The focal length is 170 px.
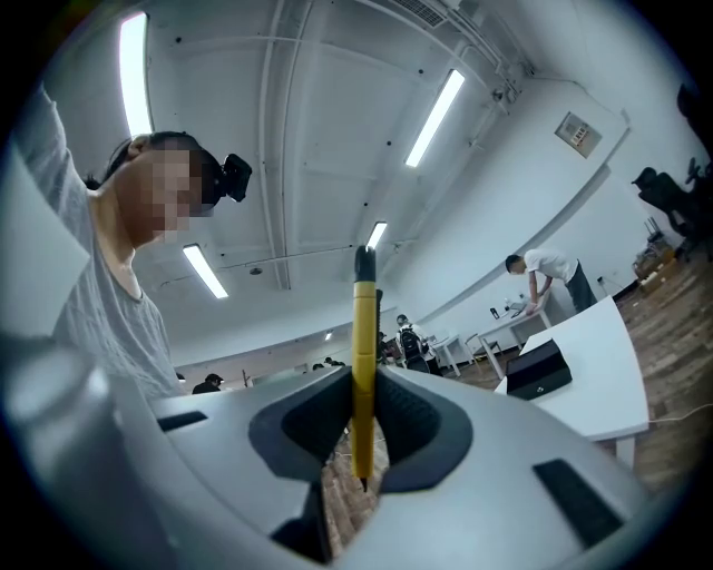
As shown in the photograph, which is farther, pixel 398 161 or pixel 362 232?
pixel 362 232

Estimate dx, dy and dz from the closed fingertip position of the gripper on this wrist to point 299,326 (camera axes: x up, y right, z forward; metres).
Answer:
(-0.830, -1.321, 3.165)

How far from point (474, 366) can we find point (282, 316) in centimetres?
391.4

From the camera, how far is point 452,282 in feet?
9.656

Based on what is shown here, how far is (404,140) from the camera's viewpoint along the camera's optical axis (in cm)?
178.3

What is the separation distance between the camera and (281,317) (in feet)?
10.636

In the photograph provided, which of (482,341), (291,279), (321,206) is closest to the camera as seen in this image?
(482,341)

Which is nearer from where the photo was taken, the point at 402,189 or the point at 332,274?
the point at 402,189

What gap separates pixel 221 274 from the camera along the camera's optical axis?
8.372 ft

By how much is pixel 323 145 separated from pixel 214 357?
12.859 ft

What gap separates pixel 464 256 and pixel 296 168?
9.197 feet

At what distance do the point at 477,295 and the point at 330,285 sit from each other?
3112 millimetres

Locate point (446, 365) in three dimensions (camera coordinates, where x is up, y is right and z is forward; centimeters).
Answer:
(-189.7, 190.4, 344.2)

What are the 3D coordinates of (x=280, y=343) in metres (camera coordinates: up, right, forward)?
(-1.175, -1.645, 3.009)

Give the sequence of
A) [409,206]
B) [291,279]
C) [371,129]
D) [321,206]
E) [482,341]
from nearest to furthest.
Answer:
[371,129] → [482,341] → [321,206] → [409,206] → [291,279]

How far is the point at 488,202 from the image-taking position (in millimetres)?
2016

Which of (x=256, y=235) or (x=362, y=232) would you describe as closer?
(x=256, y=235)

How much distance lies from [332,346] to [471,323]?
4323 millimetres

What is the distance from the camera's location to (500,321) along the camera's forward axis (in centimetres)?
185.1

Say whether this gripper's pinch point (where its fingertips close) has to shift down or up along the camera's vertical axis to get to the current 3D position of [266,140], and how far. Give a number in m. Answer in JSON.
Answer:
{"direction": "up", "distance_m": 1.583}

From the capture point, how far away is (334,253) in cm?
333.1

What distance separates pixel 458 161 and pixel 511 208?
101.9 centimetres

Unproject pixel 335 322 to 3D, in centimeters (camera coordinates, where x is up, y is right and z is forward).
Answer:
(-83.7, -60.5, 357.0)

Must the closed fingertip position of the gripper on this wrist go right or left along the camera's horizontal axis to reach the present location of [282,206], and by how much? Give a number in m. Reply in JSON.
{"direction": "left", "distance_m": 1.036}

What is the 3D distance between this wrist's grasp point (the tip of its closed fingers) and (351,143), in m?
2.340

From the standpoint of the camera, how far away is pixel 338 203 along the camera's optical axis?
237.8cm

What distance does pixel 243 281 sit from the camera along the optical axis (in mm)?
2973
